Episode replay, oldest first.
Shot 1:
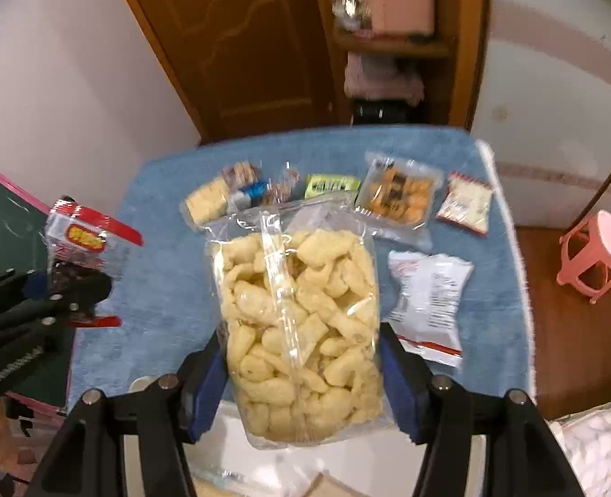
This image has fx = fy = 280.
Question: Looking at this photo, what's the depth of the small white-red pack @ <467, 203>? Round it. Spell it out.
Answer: Thirty-one centimetres

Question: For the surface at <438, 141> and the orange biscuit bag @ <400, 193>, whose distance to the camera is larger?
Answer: The surface at <438, 141>

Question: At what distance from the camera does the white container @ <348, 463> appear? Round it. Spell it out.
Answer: Twenty-one centimetres

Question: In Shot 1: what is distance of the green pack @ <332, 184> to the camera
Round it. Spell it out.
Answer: Thirty-six centimetres

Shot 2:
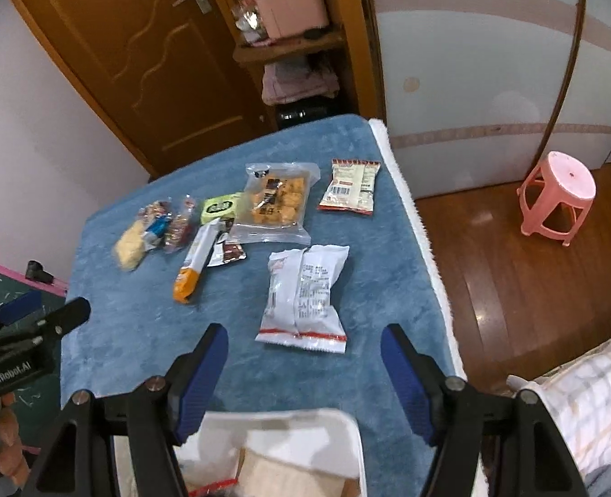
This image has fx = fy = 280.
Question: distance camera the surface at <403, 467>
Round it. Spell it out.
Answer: Twenty centimetres

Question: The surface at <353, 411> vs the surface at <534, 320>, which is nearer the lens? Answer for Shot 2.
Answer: The surface at <353, 411>

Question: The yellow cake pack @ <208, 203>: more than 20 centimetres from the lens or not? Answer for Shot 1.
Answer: Yes

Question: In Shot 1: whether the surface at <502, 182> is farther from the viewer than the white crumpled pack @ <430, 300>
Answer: Yes

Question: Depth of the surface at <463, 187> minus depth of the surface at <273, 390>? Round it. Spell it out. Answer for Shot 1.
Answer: Twenty-three centimetres

